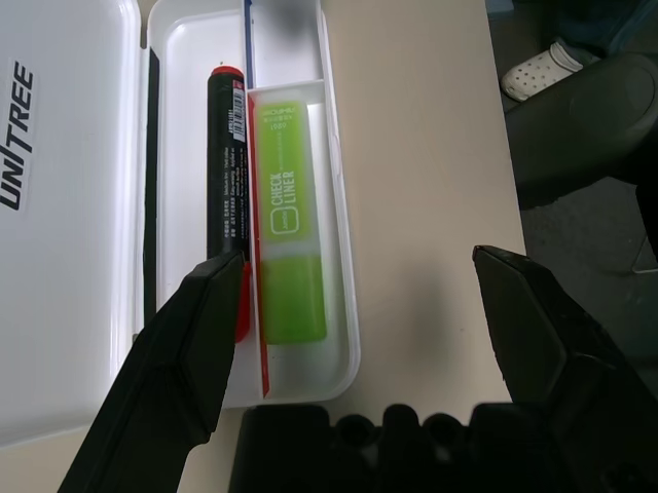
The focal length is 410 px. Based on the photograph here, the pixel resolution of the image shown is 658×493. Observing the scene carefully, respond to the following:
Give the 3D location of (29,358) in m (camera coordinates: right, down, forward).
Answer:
(-0.093, 0.035, 0.124)

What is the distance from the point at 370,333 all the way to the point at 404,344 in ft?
0.047

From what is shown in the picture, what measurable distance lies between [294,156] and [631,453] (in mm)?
145

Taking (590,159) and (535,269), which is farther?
(590,159)

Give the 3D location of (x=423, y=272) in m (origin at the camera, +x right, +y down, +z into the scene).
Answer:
(0.040, 0.011, 0.171)

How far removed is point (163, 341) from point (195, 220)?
0.107 metres

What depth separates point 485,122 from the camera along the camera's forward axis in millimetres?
185

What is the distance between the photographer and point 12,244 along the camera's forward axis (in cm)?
12.7

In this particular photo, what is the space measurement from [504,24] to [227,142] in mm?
1120

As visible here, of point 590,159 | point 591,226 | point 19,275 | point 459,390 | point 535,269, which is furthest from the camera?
point 591,226

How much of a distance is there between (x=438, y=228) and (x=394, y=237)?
0.020 meters

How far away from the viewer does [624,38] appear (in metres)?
0.852

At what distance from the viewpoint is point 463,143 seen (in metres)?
0.184

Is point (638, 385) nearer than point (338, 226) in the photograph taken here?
Yes

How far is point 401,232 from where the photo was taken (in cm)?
17.6

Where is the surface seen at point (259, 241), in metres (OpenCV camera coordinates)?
(-0.029, -0.002, 0.166)

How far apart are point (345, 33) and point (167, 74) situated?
91 millimetres

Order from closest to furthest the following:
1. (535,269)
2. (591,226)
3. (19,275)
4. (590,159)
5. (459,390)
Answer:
(535,269)
(19,275)
(459,390)
(590,159)
(591,226)

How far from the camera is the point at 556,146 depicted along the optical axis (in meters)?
0.333

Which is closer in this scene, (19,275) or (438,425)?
(438,425)

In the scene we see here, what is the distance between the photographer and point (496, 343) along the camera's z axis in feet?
0.351

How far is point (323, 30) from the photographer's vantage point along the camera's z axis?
0.197m

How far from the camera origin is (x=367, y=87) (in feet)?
0.637
